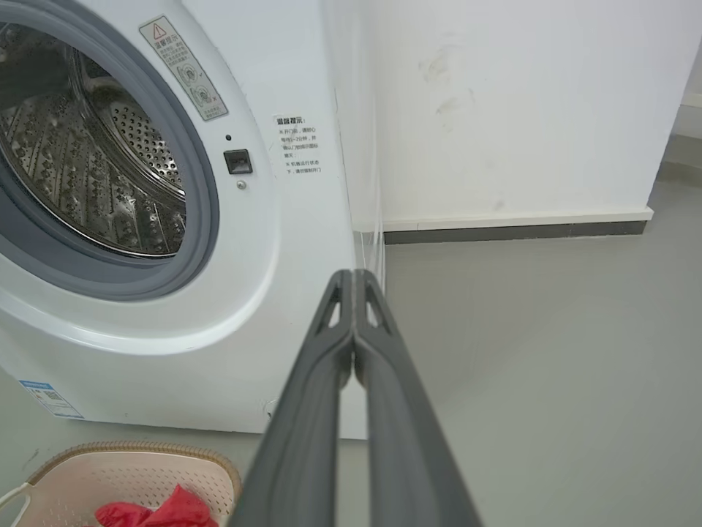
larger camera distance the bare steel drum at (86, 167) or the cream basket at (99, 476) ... the bare steel drum
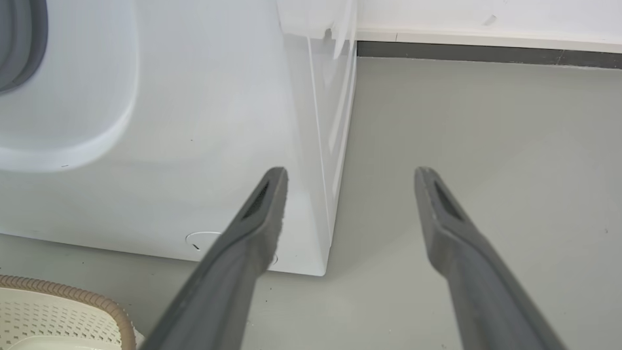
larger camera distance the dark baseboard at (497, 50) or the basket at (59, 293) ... the dark baseboard
